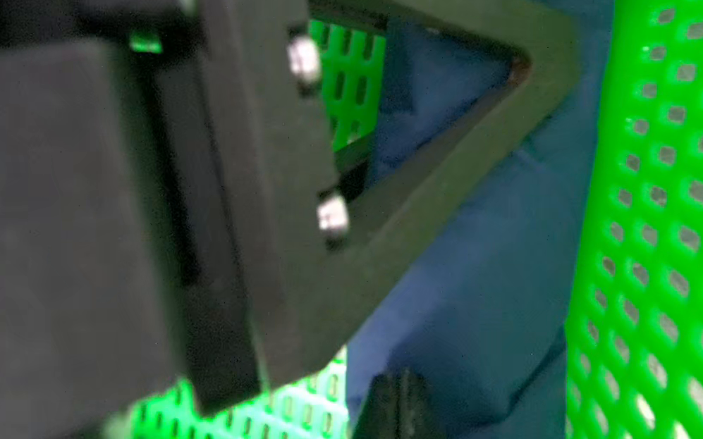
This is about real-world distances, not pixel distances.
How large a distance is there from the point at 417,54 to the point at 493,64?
0.056 ft

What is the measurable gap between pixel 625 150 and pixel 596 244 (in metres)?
0.021

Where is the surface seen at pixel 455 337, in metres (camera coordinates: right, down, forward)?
(0.023, 0.023, 0.106)

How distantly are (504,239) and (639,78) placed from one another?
0.042 meters

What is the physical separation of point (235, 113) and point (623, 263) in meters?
0.079

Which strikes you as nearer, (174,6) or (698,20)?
(174,6)

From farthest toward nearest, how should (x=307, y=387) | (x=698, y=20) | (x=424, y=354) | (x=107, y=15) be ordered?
(x=307, y=387)
(x=424, y=354)
(x=698, y=20)
(x=107, y=15)

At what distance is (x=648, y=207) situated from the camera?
3.34 inches

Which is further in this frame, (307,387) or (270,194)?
(307,387)

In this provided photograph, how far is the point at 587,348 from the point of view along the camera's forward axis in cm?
10.5

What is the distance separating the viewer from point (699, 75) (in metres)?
0.073

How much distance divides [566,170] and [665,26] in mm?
35

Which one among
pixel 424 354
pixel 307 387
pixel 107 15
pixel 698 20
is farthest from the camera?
pixel 307 387

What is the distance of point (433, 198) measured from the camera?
8.4cm

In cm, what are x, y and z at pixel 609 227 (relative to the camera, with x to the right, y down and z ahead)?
(5.5, 0.1, 9.8)

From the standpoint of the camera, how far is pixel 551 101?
0.098 meters

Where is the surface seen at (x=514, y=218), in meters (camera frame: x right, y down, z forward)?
(0.037, -0.001, 0.104)

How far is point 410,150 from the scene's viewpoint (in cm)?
10.5

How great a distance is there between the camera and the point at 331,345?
74 millimetres

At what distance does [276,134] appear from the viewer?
0.060m

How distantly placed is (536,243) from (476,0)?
5.3 centimetres

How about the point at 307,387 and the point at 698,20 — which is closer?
the point at 698,20

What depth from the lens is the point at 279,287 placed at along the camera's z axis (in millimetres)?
66
